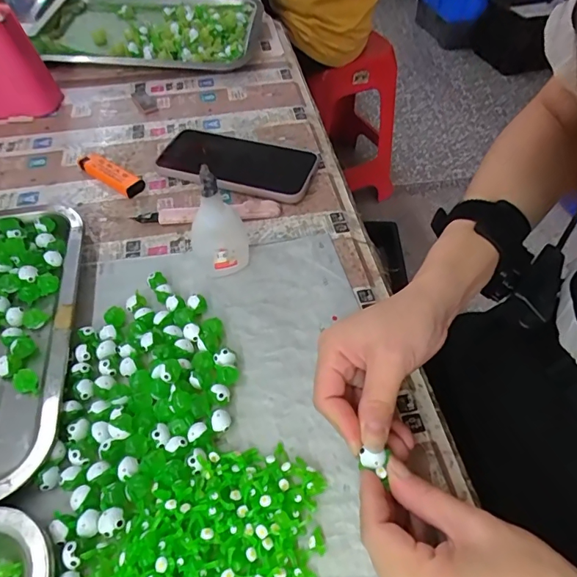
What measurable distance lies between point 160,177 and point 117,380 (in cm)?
24.3

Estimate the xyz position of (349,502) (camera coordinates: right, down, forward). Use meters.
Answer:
(0.037, 0.127, 0.266)

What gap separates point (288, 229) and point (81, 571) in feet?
0.97

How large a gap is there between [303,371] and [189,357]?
83 millimetres

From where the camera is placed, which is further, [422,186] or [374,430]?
[422,186]

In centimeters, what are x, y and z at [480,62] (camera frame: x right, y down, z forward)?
(105.5, -124.0, 245.6)

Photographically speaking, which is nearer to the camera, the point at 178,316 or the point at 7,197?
the point at 178,316

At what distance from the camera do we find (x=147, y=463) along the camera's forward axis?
27.4 centimetres

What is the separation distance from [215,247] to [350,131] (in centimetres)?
159.0

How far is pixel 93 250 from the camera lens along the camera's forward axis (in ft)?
1.34

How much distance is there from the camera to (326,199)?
1.465ft

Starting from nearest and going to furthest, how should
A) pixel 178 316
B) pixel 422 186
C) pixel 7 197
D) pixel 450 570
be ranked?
pixel 450 570
pixel 178 316
pixel 7 197
pixel 422 186

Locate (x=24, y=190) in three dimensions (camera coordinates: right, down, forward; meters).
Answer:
(-0.272, -0.101, 0.463)

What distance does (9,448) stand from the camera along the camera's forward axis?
29.5 centimetres

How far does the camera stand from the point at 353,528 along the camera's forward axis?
0.843 ft

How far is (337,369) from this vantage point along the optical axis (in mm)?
268

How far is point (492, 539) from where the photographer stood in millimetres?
202

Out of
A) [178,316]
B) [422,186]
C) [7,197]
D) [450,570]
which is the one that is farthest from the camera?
[422,186]

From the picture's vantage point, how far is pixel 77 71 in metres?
0.60

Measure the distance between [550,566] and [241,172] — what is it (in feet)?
1.26

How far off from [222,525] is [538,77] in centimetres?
266.4

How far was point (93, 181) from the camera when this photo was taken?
47.4 centimetres

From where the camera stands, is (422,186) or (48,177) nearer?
(48,177)
